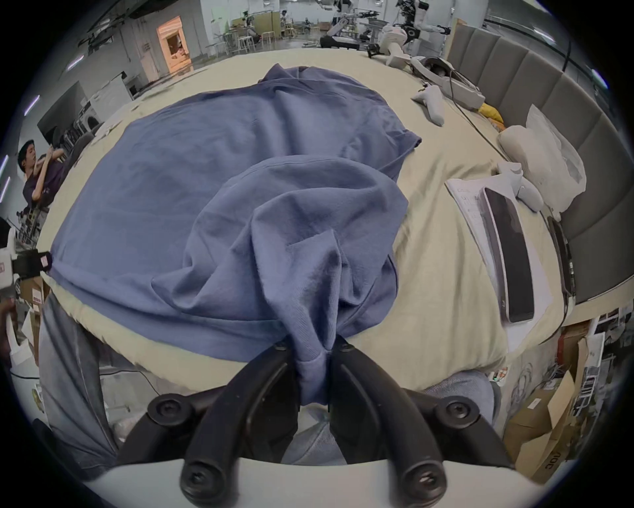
> distance from camera to the surface at x=209, y=385?
10.4 cm
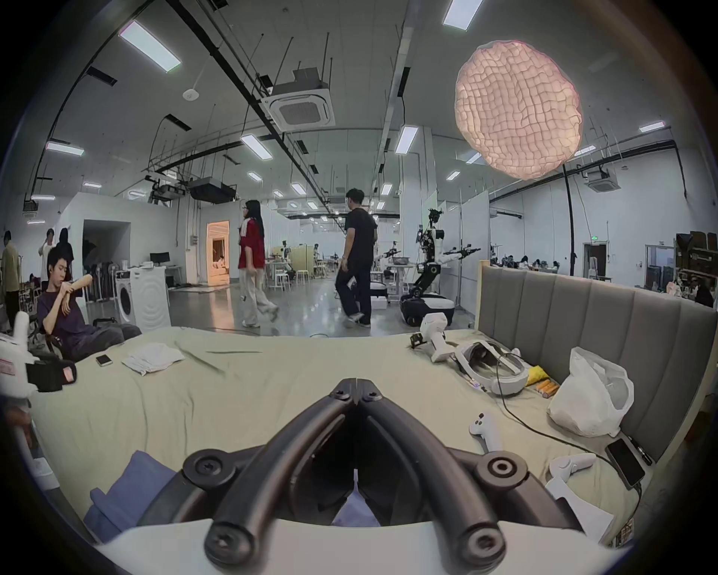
> distance from camera to the surface at x=220, y=180?
546.0 cm
